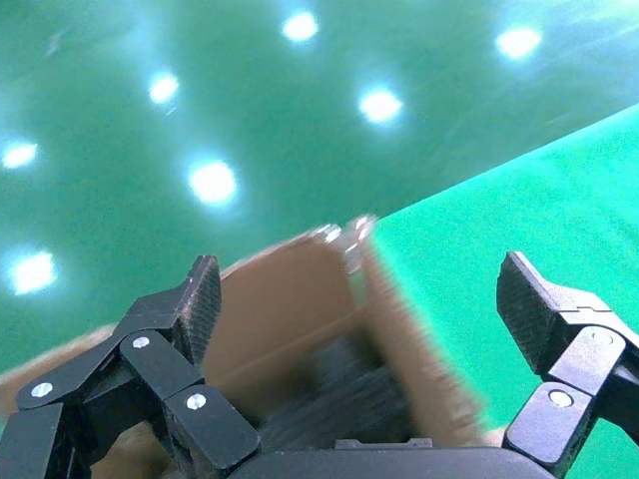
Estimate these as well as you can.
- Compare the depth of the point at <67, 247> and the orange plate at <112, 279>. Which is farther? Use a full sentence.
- I can't tell, because I don't see any orange plate.
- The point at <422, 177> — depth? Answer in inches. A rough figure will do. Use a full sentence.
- The point at <422, 177> appears at a camera distance of 20 inches.
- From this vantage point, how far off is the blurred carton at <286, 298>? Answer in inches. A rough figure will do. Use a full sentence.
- The distance from the camera to the blurred carton at <286, 298> is 13 inches.
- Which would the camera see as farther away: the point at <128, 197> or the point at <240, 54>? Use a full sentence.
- Comparing how far the point at <128, 197> and the point at <240, 54> are from the camera, the farther is the point at <240, 54>.
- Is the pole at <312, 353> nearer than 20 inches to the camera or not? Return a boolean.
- I can't see the pole here.
